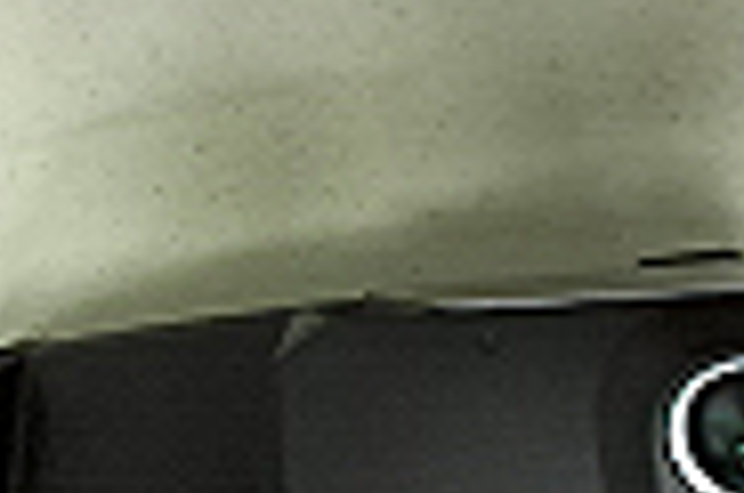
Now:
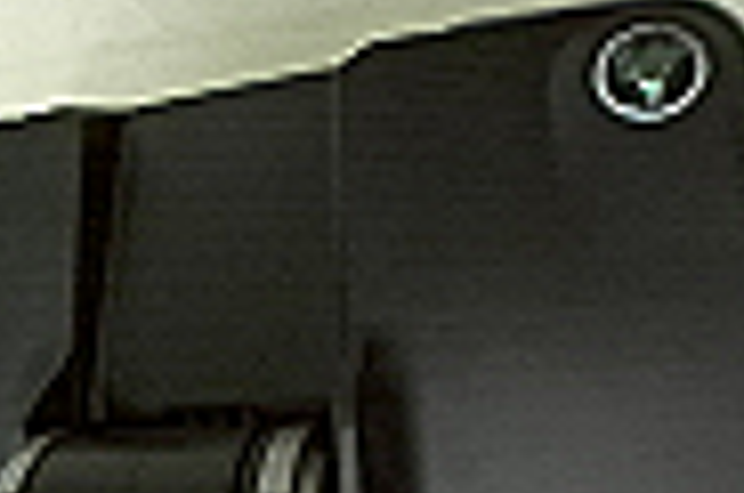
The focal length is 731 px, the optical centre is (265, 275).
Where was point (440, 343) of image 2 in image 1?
out of view
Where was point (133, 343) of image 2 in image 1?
out of view
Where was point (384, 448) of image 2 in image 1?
out of view
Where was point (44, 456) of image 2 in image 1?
out of view
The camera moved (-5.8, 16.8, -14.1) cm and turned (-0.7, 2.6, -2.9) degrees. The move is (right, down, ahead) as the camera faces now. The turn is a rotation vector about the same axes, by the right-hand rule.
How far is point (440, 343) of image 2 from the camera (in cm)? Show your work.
In image 1: out of view, so can't triangulate
Depth ≈ 40.5 cm
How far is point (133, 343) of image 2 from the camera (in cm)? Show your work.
In image 1: out of view, so can't triangulate
Depth ≈ 50.9 cm
